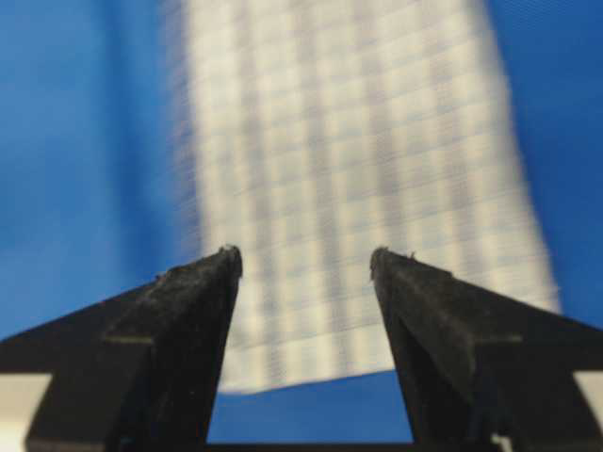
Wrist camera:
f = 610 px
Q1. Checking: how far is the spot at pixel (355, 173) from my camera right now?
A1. 0.253 metres, roughly.

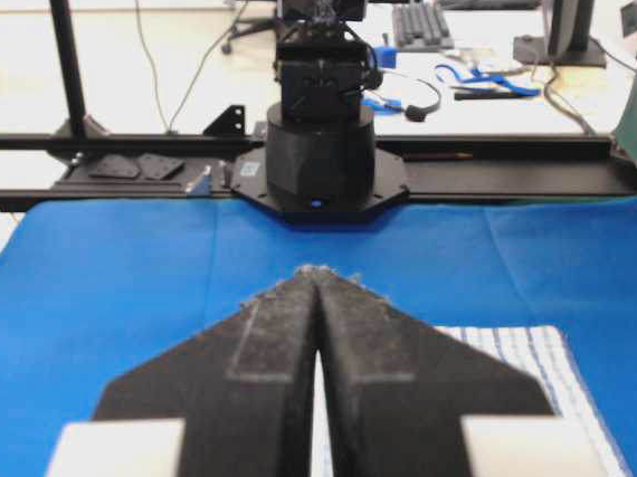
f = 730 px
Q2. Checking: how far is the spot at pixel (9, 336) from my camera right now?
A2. 0.530 metres, roughly.

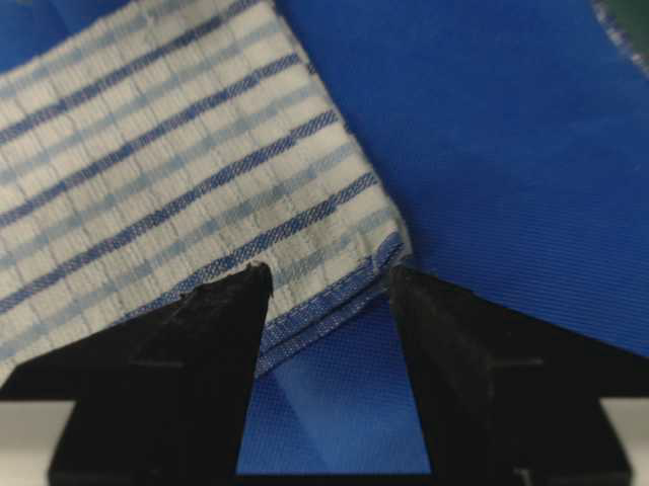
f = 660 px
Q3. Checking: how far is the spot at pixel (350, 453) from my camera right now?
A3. 0.210 metres, roughly.

